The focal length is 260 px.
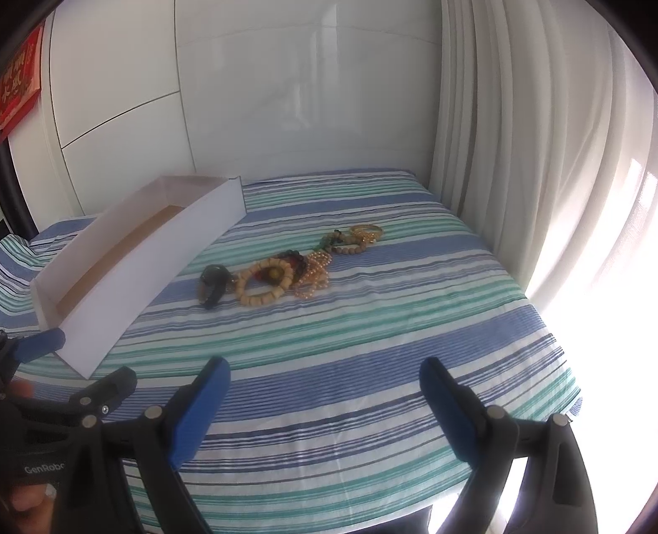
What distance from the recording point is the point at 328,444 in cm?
21.1

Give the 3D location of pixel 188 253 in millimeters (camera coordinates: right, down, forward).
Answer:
(-257, -28, 424)

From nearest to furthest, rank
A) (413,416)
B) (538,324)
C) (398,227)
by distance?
(413,416), (538,324), (398,227)

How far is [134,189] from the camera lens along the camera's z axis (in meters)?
0.62

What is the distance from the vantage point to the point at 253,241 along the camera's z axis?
48.0 centimetres

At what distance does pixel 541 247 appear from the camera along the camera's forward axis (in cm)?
35.1

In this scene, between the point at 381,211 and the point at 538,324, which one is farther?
the point at 381,211

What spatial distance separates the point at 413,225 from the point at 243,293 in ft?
1.18

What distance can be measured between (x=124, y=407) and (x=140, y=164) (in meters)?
0.69

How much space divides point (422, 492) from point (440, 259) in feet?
1.20

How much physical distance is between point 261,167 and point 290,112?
0.18 meters

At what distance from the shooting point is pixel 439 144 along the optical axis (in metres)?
0.63

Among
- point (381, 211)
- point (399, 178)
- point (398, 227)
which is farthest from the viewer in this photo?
point (399, 178)

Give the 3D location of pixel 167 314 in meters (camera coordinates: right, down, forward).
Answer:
(-0.251, 0.071, 0.338)

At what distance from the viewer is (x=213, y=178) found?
1.664 feet

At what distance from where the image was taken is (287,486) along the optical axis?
176mm

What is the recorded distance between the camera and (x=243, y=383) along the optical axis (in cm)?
26.4

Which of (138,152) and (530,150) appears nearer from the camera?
(530,150)

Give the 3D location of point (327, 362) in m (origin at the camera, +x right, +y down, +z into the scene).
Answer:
(-0.002, 0.111, 0.287)

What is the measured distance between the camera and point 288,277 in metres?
0.37

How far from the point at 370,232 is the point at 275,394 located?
33.3 cm

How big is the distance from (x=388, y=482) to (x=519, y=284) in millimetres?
435

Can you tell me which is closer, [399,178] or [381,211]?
[381,211]
